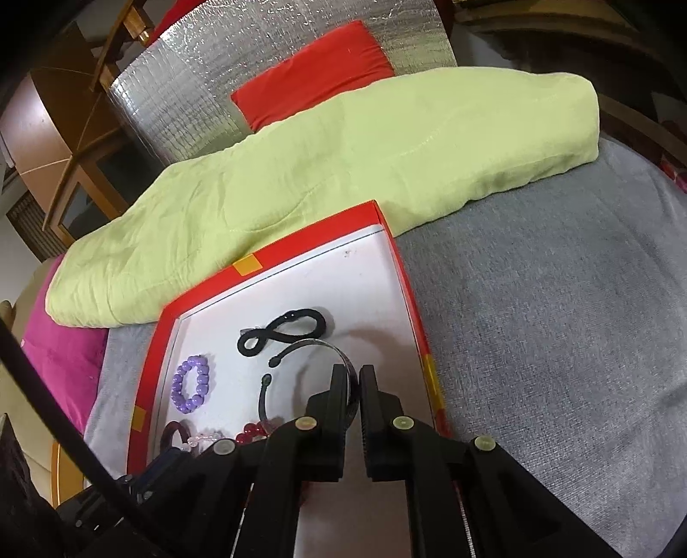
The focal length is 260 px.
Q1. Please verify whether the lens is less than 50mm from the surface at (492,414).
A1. No.

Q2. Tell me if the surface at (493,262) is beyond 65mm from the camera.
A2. Yes.

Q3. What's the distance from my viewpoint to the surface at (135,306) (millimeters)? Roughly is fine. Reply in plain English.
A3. 249mm from the camera.

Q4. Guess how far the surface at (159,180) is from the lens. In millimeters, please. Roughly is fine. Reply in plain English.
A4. I'd estimate 440mm.

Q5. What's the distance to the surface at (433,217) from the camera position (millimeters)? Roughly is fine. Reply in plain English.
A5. Around 198mm.

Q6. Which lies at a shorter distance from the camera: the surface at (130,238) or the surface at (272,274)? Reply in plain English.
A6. It looks like the surface at (272,274) is nearer.

